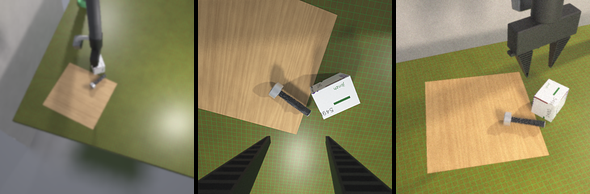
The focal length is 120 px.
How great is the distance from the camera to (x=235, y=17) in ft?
0.70

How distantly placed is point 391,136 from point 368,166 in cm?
9.8

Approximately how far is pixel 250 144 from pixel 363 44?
323 millimetres

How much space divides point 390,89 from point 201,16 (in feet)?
1.25

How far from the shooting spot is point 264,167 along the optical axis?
12.08 inches

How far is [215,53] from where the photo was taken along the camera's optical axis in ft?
0.77

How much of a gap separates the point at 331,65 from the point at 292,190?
341 mm

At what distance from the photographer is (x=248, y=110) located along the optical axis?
0.26 meters

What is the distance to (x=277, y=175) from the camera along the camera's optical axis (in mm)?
311

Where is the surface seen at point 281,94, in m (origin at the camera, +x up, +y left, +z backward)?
(0.006, 0.025, -0.226)

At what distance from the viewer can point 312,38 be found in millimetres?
213

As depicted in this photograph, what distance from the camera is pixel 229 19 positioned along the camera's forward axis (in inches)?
8.52

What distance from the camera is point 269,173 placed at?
31.1cm

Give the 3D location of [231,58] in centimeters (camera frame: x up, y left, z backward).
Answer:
(7.3, 11.9, -23.5)

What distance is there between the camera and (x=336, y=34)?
8.18 inches

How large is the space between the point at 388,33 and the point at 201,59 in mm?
352

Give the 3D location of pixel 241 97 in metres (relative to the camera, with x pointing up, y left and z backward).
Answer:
(0.000, 0.109, -0.256)
